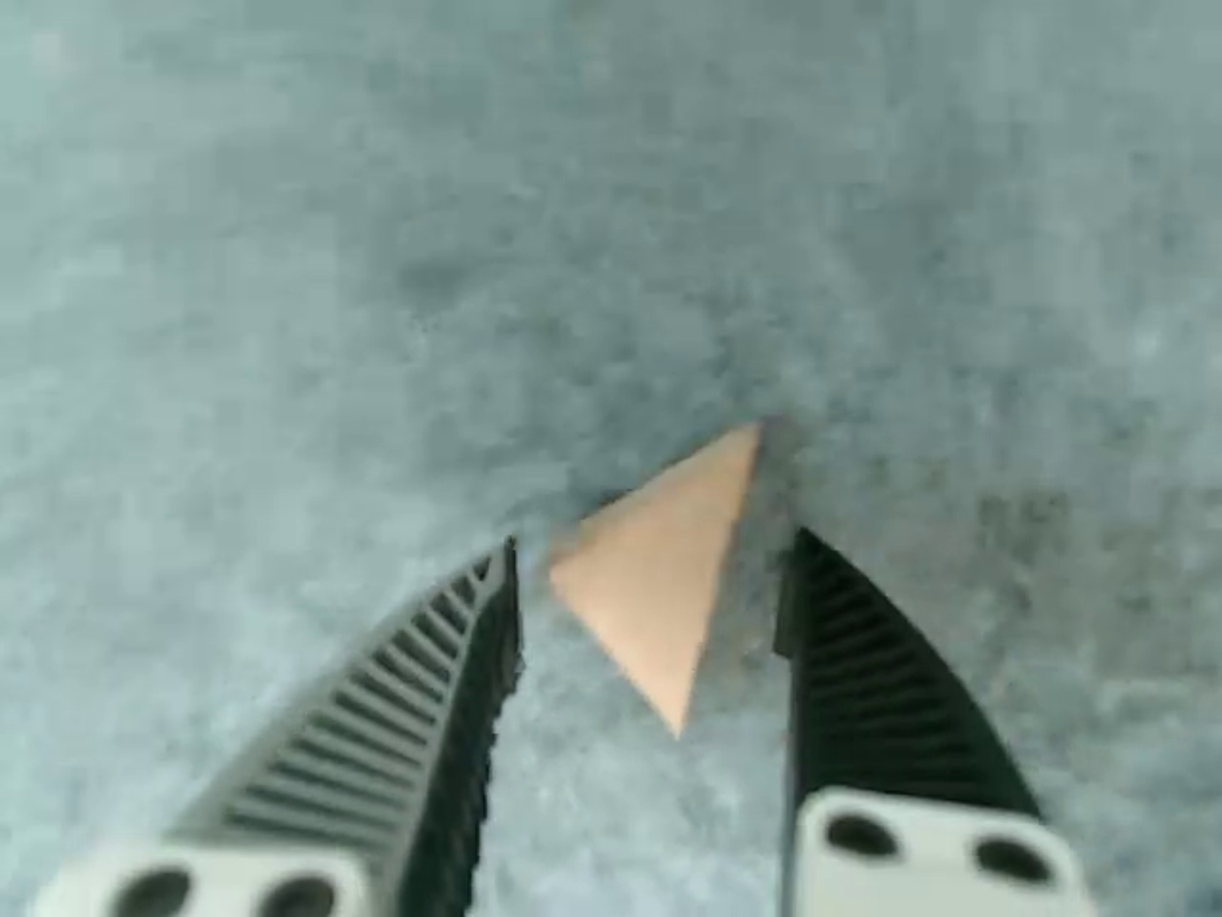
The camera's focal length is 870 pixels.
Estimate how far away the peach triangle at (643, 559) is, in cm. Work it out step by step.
Physical size: about 2.2 cm
Endpoints: (571, 540), (717, 579)
Apparent size = sqrt((717 - 571)^2 + (579 - 540)^2) = 151 px
Depth = focal length * physical size / apparent size = 870 * 2.2 / 151 = 12.7 cm
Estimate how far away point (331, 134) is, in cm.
11.8
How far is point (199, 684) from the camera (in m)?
0.139
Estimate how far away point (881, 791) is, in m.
0.081
